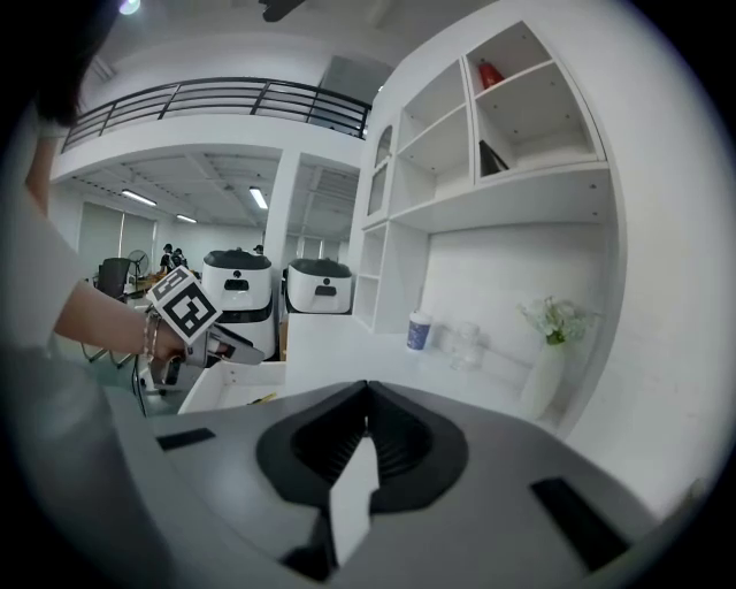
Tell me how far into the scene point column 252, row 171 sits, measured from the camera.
2358 mm
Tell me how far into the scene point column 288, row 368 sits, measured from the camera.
409 mm
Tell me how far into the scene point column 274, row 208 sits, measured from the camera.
1668 mm
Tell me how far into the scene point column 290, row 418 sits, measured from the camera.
62 mm
